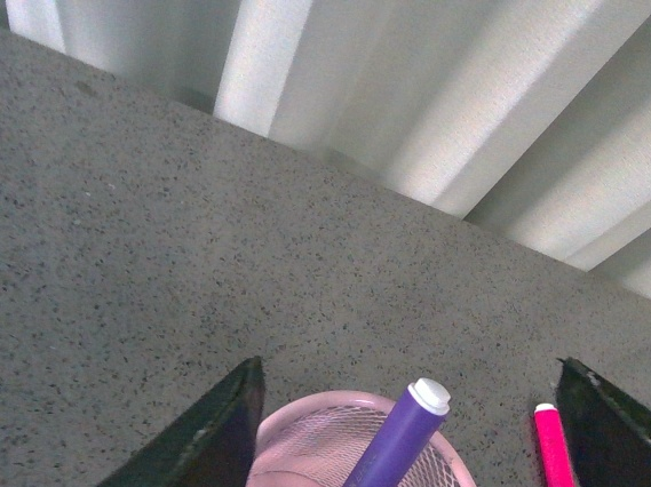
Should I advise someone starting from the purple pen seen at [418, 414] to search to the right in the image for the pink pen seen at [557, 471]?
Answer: Yes.
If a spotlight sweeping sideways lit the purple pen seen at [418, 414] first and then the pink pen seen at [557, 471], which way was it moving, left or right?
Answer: Right.
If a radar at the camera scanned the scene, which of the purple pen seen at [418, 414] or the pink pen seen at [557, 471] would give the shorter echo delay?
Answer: The purple pen.
